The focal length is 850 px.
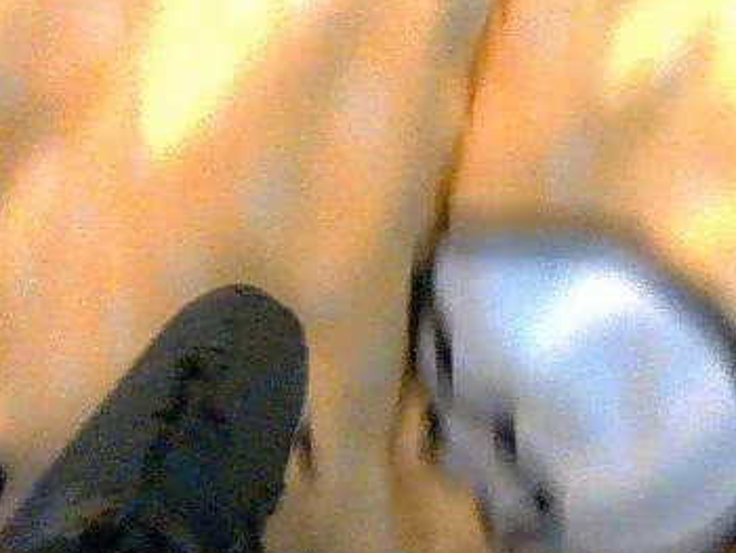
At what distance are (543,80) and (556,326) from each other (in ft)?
0.180

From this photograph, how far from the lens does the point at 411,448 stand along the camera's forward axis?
0.241 meters

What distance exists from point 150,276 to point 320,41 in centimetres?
7.4

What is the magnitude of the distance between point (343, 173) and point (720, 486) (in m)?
0.118

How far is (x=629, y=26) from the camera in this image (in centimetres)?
15.6

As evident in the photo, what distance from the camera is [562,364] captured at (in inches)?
7.53

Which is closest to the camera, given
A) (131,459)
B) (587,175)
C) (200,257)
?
(131,459)

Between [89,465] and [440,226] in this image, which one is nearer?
[89,465]

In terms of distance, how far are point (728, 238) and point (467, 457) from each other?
0.321 ft

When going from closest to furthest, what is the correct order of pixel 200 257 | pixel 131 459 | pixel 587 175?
pixel 131 459 < pixel 587 175 < pixel 200 257

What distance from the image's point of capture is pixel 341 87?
182 mm

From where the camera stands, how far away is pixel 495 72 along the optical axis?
0.552 feet

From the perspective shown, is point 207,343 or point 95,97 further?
point 95,97

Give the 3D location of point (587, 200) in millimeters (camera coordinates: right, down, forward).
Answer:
(45, -15, 170)

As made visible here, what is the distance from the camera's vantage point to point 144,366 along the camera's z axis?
0.083m

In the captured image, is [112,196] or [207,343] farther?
[112,196]

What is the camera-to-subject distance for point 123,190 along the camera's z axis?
210mm

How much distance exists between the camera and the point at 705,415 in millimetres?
186

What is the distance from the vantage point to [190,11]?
0.620 feet

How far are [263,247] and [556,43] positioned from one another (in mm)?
83

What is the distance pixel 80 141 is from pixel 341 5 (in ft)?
0.249

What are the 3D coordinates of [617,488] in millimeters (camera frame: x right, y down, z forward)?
(63, 54, 210)

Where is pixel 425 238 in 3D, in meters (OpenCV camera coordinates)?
(0.014, -0.008, 0.193)
